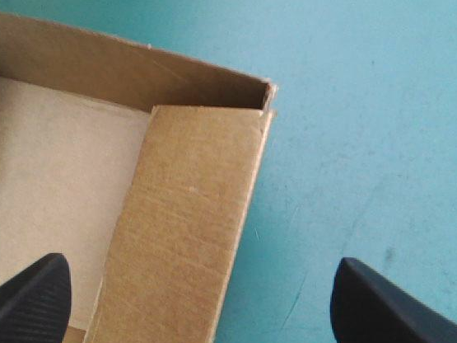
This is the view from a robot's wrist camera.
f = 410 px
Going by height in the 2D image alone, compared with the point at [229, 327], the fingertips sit higher.
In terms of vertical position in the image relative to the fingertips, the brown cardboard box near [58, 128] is further up.
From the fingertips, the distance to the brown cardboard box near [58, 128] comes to 244 millimetres.
